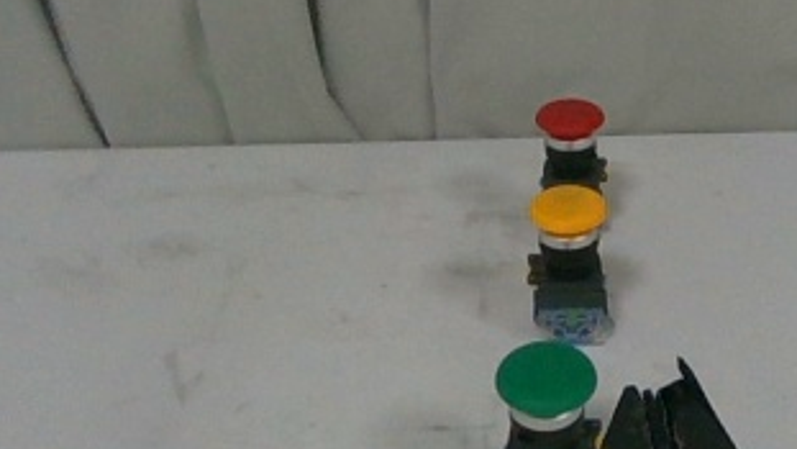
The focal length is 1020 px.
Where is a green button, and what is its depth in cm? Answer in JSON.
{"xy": [544, 381], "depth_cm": 38.0}
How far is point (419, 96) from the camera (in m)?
0.668
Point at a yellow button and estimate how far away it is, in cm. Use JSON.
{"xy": [567, 209], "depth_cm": 47.6}
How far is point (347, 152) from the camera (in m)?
0.684
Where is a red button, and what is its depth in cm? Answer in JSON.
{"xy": [567, 119], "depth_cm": 56.0}
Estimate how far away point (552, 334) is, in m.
0.519
